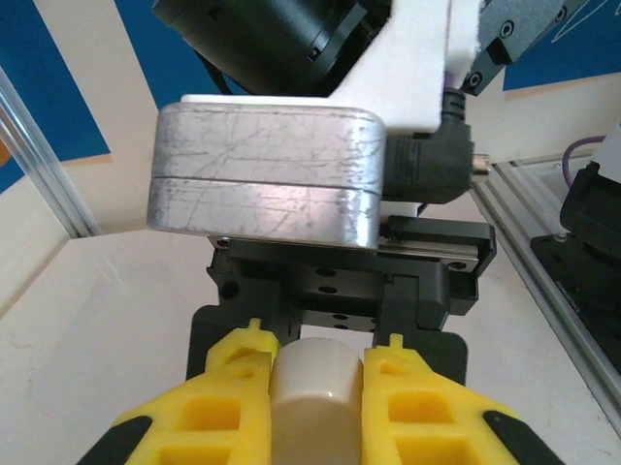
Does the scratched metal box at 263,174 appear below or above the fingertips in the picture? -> above
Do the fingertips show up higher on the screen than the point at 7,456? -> yes
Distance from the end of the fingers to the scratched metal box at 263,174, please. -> 5 cm
